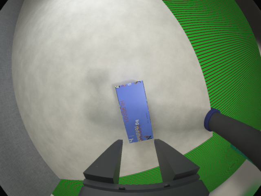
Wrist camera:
[INFO] nearest to cam (the spot at (45,38)|the box at (135,111)): box at (135,111)
[INFO] 3D dist the spot at (86,99) to the box at (135,111) (cm): 16
[INFO] camera range to the spot at (138,133) (cm): 21
[INFO] the spot at (86,99) depth from viewpoint (cm): 28
[INFO] depth at the spot at (33,71) (cm): 26
